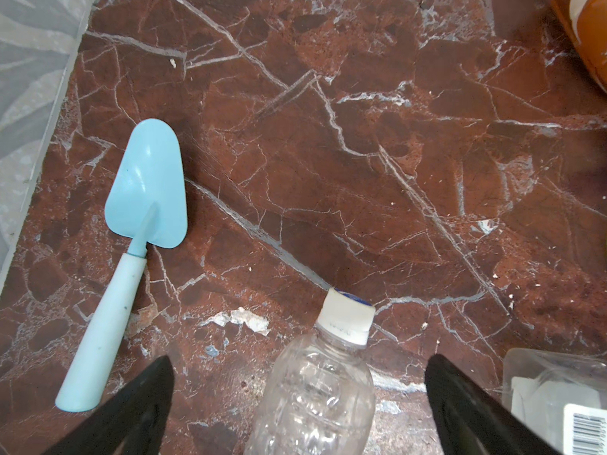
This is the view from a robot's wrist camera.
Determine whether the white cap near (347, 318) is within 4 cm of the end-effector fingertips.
no
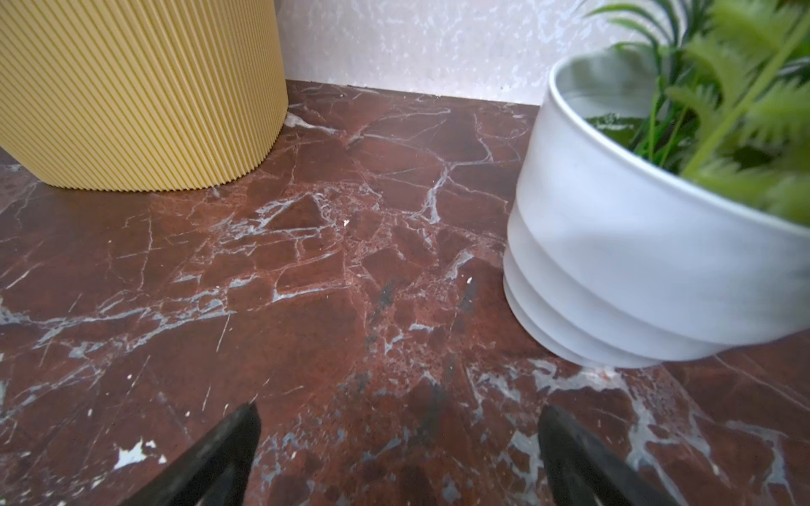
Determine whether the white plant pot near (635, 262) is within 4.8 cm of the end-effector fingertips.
no
